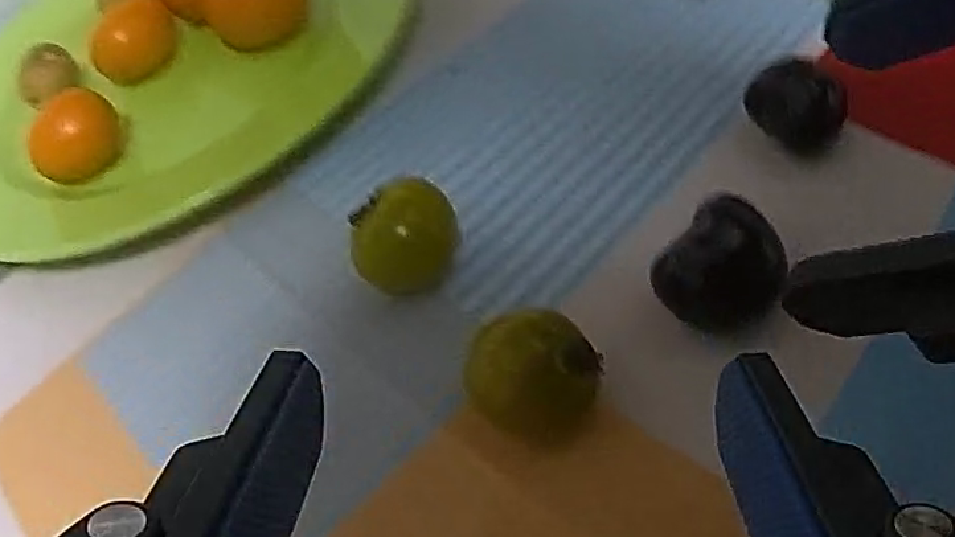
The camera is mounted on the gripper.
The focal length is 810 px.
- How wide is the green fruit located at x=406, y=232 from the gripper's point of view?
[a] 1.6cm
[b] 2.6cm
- b
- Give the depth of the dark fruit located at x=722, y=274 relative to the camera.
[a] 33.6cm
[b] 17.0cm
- b
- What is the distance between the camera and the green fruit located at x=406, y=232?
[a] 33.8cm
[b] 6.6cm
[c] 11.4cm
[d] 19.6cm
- d
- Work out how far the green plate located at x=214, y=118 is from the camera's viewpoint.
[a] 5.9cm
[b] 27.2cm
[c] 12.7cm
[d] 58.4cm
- b
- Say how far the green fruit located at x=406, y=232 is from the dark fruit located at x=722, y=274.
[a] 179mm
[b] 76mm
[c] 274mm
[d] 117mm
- b
